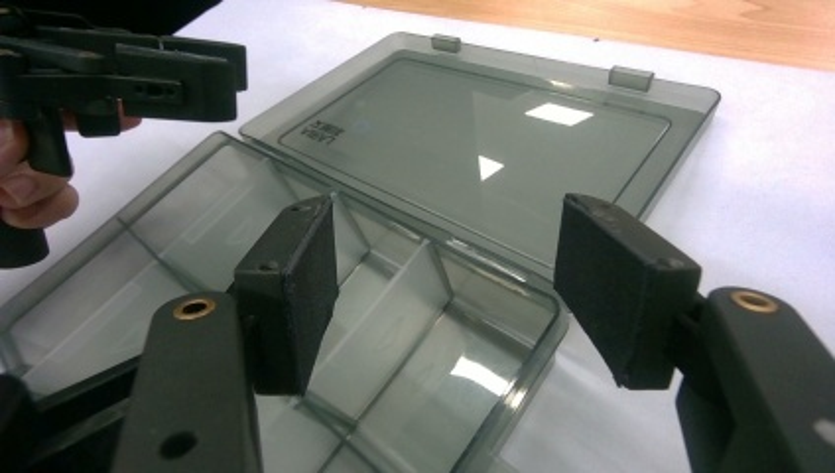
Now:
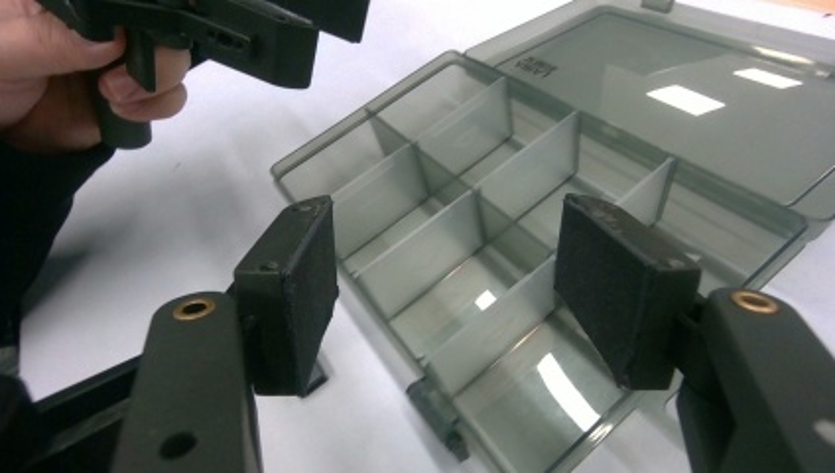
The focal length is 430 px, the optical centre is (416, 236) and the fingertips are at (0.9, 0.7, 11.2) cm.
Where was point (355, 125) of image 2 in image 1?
[108, 240]
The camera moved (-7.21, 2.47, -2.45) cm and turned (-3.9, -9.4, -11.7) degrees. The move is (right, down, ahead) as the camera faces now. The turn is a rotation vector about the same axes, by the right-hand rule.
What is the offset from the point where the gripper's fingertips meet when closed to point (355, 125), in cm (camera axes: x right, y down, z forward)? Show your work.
In image 1: (108, 240)
Lens distortion: small
Corrected for the turn = (108, 240) rotated by (3.9, 9.4, 11.7) degrees = (210, 161)
Parallax in x = 210 - 355 = -145 px
Pixels from centre = 210 - 416 = -206 px
Depth = (focal length * move right - pixels from centre * move ahead) / parallax = (430 * (-7.21) - (-206) * (-2.45)) / (-145) = (-3100.3 - 504.7) / (-145) = -3605 / (-145) = 24.9 cm
Right of the camera = (x - centre x) * depth / focal length = (355 - 416) * 24.9 / 430 = -3.5 cm
Down from the camera = (y - centre y) * depth / focal length = (125 - 236) * 24.9 / 430 = -6.4 cm
From the fingertips = (right, down, depth) - fingertips = (-3.5, -6.4, 24.9) - (0.9, 0.7, 11.2) = (-4.4, -7.1, 13.7) cm
Between the fingers? no
